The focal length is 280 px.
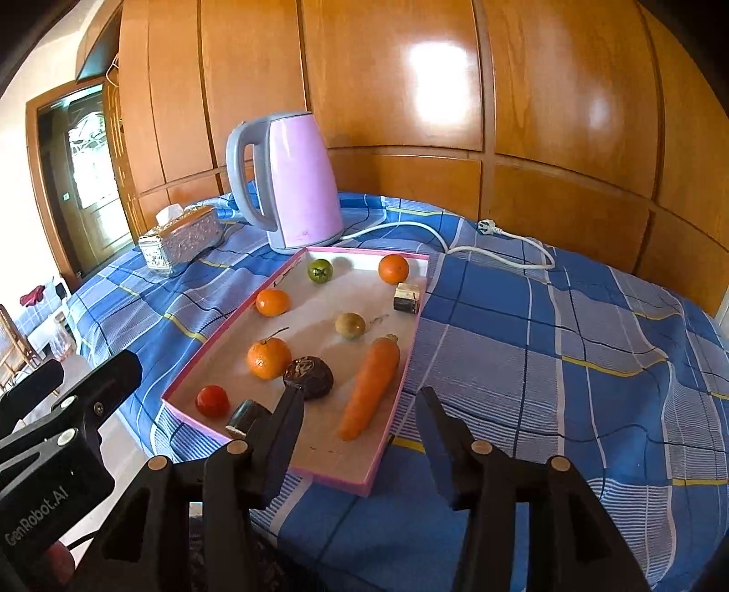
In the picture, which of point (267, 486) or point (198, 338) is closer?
point (267, 486)

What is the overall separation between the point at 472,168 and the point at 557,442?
49.1 cm

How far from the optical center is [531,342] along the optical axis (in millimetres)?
270

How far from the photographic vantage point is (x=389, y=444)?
19.2 cm

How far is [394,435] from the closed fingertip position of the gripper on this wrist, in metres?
0.09

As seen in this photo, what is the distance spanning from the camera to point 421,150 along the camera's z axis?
484 mm

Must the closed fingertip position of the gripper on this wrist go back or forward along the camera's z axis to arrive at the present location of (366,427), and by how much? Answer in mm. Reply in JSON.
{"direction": "forward", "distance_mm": 63}

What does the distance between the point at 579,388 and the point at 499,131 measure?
1.495 ft

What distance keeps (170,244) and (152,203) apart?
89.5 cm

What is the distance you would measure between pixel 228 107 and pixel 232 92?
0.05m

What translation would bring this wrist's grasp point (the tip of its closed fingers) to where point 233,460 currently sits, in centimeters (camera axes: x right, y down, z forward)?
(-3.7, 0.5, -6.1)

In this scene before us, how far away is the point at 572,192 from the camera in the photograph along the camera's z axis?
38.0 centimetres

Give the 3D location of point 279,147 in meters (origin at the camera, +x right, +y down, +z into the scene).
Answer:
(-0.120, -0.260, 0.360)

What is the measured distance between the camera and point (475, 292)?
0.35 meters

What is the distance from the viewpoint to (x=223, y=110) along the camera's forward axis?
57.7 cm

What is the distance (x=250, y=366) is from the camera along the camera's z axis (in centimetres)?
23.6

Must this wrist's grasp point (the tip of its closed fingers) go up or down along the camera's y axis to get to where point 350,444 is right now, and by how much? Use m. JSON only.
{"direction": "down", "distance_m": 0.058}

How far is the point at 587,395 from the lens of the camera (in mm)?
201

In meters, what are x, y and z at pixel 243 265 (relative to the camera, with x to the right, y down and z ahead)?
(-0.202, -0.092, 0.462)

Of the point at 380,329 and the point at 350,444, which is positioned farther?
the point at 380,329

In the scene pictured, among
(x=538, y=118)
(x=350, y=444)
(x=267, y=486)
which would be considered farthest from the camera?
(x=538, y=118)

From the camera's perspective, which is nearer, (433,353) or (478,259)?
(433,353)

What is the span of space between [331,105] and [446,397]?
2.007 feet

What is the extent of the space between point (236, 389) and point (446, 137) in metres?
0.54

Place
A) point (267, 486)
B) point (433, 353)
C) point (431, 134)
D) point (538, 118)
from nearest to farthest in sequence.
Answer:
1. point (267, 486)
2. point (433, 353)
3. point (538, 118)
4. point (431, 134)

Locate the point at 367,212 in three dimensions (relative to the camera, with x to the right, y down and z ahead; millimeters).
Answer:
(22, -231, 588)

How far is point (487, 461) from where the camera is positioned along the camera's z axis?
6.8 centimetres
